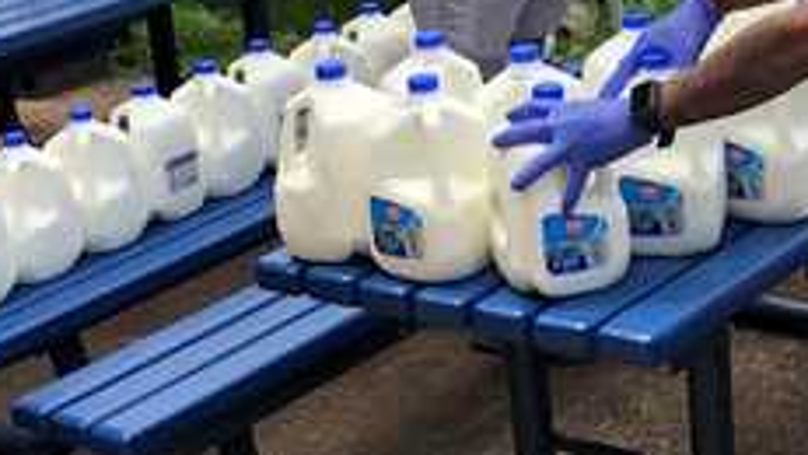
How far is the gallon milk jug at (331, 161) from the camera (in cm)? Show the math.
Edges: (340, 61), (304, 261)
Actual size ≈ 31.9 cm
Size in pixels = √((340 - 304)² + (261 - 61)²) = 203 px
Focal length ≈ 1990 px
Depth = focal length × actual size / size in pixels = 1990 × 31.9 / 203 = 312.7 cm
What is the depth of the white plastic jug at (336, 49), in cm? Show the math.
Edges: (312, 31), (369, 81)
Actual size ≈ 17.4 cm
Size in pixels = √((369 - 312)² + (81 - 31)²) = 76 px
Depth = focal length × actual size / size in pixels = 1990 × 17.4 / 76 = 455.6 cm
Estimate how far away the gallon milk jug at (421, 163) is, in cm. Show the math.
Edges: (429, 68), (429, 283)
Actual size ≈ 32.5 cm
Size in pixels = 283 - 68 = 215 px
Depth = focal length × actual size / size in pixels = 1990 × 32.5 / 215 = 300.8 cm
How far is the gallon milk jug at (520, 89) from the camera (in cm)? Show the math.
Edges: (480, 111), (575, 70)
Actual size ≈ 16.8 cm
Size in pixels = √((575 - 480)² + (111 - 70)²) = 103 px
Depth = focal length × actual size / size in pixels = 1990 × 16.8 / 103 = 324.6 cm
